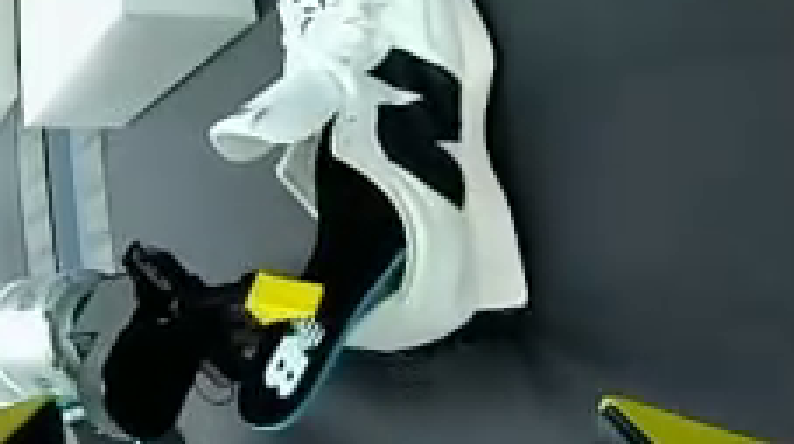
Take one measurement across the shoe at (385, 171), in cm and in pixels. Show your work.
Actual span ~ 22.6 cm
Opposite edges: (314, 1), (451, 330)
Span in pixels = sqrt((451 - 314)**2 + (330 - 1)**2) = 356 px
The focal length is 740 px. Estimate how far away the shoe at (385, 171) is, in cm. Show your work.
Depth = focal length * actual span / span in pixels = 740 * 22.6 / 356 = 47.0 cm
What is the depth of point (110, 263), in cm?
105.6
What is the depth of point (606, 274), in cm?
39.6
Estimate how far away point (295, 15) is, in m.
0.492
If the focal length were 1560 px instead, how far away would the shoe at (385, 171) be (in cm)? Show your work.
Depth = focal length * actual span / span in pixels = 1560 * 22.6 / 356 = 99.0 cm
